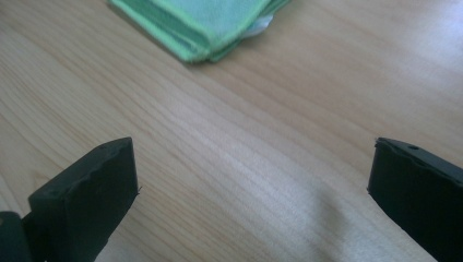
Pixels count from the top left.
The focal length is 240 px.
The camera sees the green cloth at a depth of 14.9 cm.
